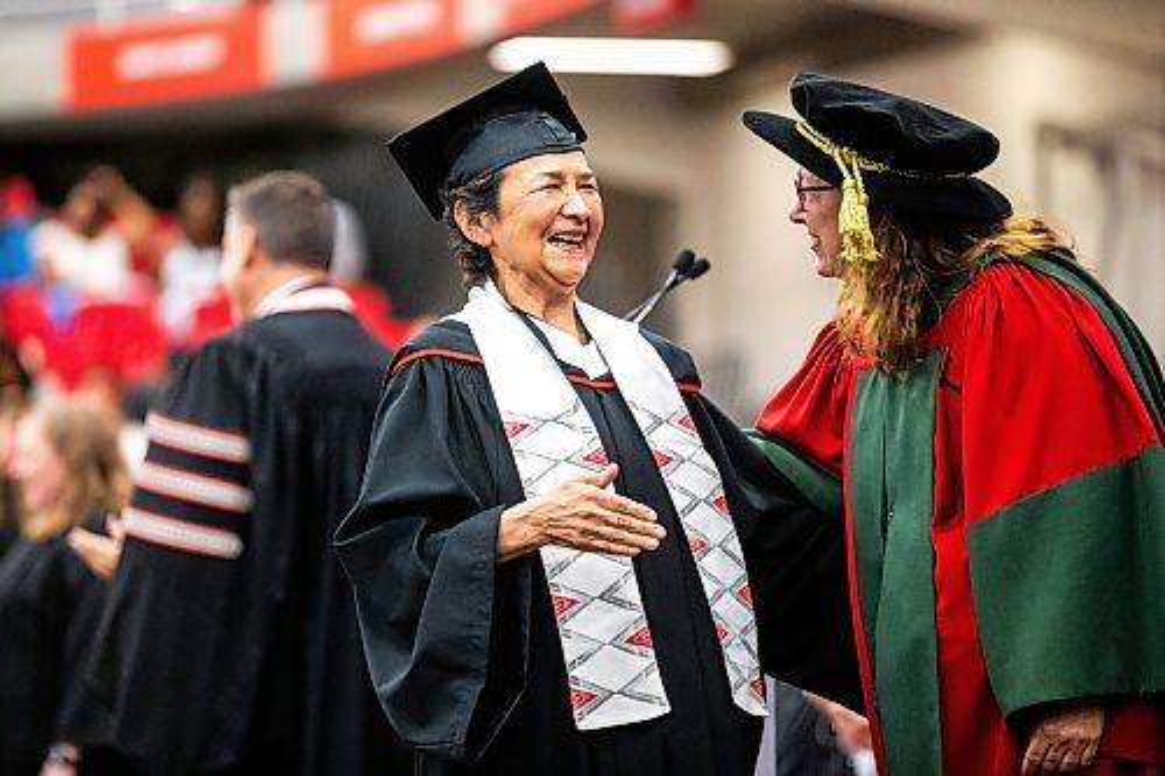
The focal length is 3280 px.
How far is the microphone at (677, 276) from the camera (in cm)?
680.3
